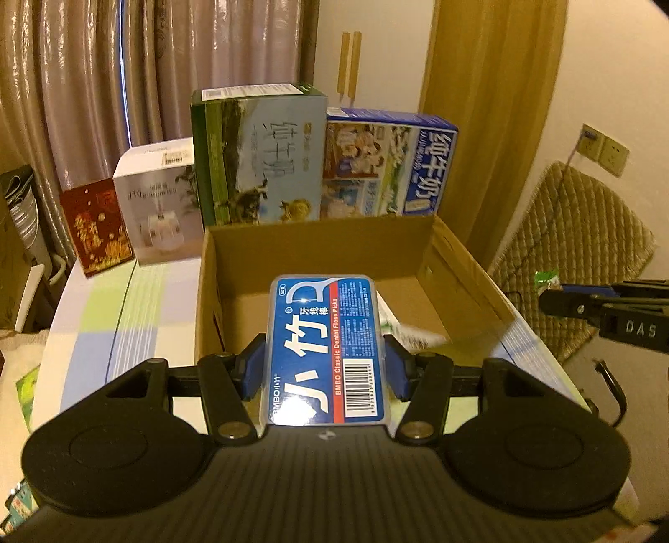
From the camera, how far is pixel (491,208) in centimetres? Number only. 89.3
Does pixel (401,51) lie beyond 100 cm of the camera? No
Say the depth of pixel (145,60). Give it in centimetres. Number only. 88.4
How far into the scene is pixel (201,26), counting from the camera in centimetres? Number only. 89.8
Estimate the distance from the camera to pixel (393,37). Give it in centimetres. Number only. 61.1
Pixel (408,29): more than 100 cm from the lens or not? No
